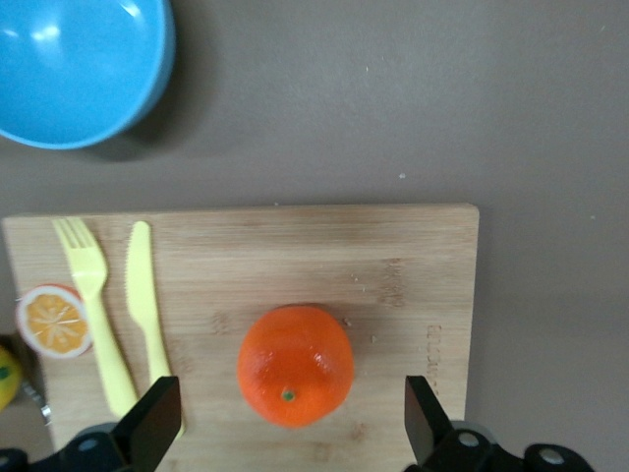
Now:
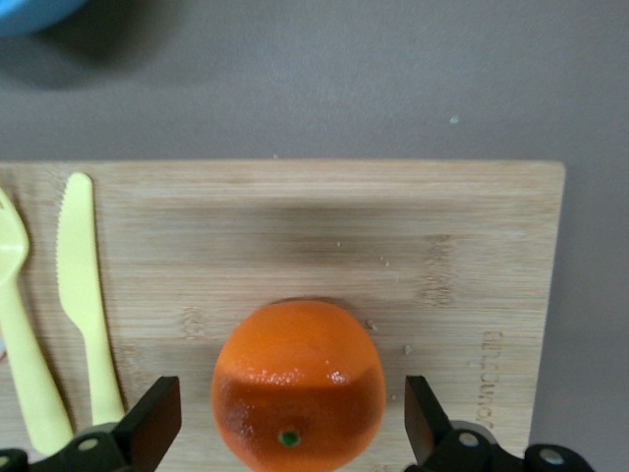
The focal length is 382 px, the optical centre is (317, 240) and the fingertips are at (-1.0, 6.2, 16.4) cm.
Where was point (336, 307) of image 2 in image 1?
[320, 310]
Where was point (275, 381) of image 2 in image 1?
[278, 360]
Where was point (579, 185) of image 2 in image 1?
[489, 222]
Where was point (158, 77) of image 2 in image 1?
[192, 151]
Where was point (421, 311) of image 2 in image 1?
[382, 311]
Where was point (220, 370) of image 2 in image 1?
[242, 354]
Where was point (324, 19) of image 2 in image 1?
[308, 109]
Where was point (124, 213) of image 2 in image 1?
[172, 248]
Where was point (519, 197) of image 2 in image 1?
[447, 231]
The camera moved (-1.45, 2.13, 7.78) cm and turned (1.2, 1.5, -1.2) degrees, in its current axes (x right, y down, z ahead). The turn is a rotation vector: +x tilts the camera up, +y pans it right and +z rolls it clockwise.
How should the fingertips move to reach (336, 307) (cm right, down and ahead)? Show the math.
In image 1: (320, 310)
Lens distortion: small
Corrected for the turn = (320, 310) rotated by (-1.2, -1.5, 1.2) degrees = (308, 318)
Disparity in x = 308 − 336 = -28 px
Pixels from centre = 308 − 317 = -9 px
Depth = (focal length × move right − pixels from centre × move ahead) / disparity = (382 × (-1.45) − (-9) × 7.78) / (-28) = (-553.9 − (-70.02)) / (-28) = -483.88 / (-28) = 17.3 cm
Right of the camera = (x − centre x) × depth / focal length = (336 − 317) × 17.3 / 382 = 0.9 cm
Down from the camera = (y − centre y) × depth / focal length = (307 − 240) × 17.3 / 382 = 3.0 cm
From the fingertips = (right, down, depth) − fingertips = (0.9, 3.0, 17.3) − (-1.0, 6.2, 16.4) = (1.9, -3.2, 0.9) cm
Between the fingers? no
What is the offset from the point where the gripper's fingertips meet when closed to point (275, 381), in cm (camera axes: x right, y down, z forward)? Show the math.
In image 1: (278, 360)
Lens distortion: small
Corrected for the turn = (278, 360) rotated by (-1.2, -1.5, 1.2) degrees = (265, 368)
Disparity in y = 368 − 381 = -13 px
Pixels from centre = 368 − 240 = 128 px
Depth = (focal length × move down − pixels from centre × move ahead) / disparity = (382 × 2.13 − 128 × 7.78) / (-13) = (813.66 − 995.84) / (-13) = -182.18 / (-13) = 14.0 cm
Right of the camera = (x − centre x) × depth / focal length = (275 − 317) × 14.0 / 382 = -1.5 cm
Down from the camera = (y − centre y) × depth / focal length = (381 − 240) × 14.0 / 382 = 5.2 cm
From the fingertips = (right, down, depth) − fingertips = (-1.5, 5.2, 14.0) − (-1.0, 6.2, 16.4) = (-0.5, -1.0, -2.4) cm
Between the fingers? maybe
